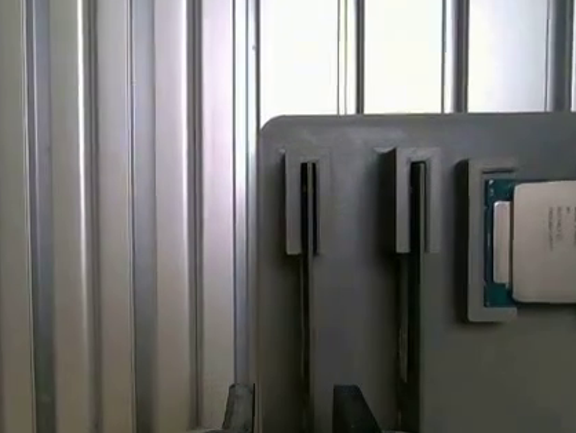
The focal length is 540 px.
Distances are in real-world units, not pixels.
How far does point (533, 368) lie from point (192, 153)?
0.153 meters

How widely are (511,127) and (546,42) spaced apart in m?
0.038

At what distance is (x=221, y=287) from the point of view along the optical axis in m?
0.209

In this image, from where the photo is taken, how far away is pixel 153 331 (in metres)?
0.208

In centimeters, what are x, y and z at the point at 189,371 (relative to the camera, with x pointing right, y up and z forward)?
(-3.9, -6.1, 20.8)

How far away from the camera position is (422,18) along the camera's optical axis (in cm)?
21.4

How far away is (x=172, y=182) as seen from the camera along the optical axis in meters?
0.209

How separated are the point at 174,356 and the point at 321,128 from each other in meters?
0.104

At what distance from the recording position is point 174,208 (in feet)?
0.686

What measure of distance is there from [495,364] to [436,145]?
8.5 cm

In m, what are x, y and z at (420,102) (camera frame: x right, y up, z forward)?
(0.050, 0.043, 0.213)

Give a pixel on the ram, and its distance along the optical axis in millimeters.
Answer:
(305,309), 202 millimeters

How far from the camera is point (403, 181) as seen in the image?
0.184 m

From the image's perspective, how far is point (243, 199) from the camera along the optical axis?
210mm

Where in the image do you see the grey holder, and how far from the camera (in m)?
(528, 392), 0.206 m

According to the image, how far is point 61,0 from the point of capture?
0.208 metres
